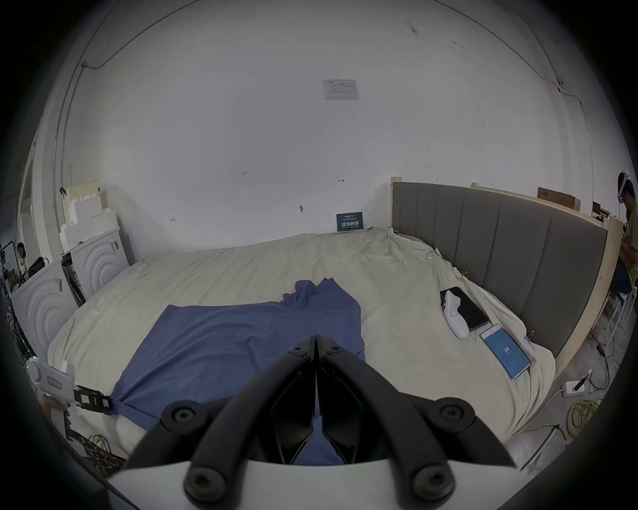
Input: Looking at this photo, is point x=393, y=169 or point x=262, y=357 farther from where the picture was taken? Reply in plain English.
Output: Looking at point x=393, y=169 and point x=262, y=357, the one further back is point x=393, y=169.
Input: Looking at this photo, what's the depth of point x=240, y=278? Reply in plain English.
Output: Measured from the camera, point x=240, y=278 is 0.717 m away.
Input: Which one is farther, camera-wise: point x=167, y=333 or point x=194, y=241? Reply in plain English.
Output: In terms of distance to the camera, between point x=167, y=333 and point x=194, y=241 the larger belongs to point x=194, y=241.
Input: How far is point x=350, y=263 from me, looking through this camera? Reply in plain English.
Output: The camera is separated from point x=350, y=263 by 0.742 m.
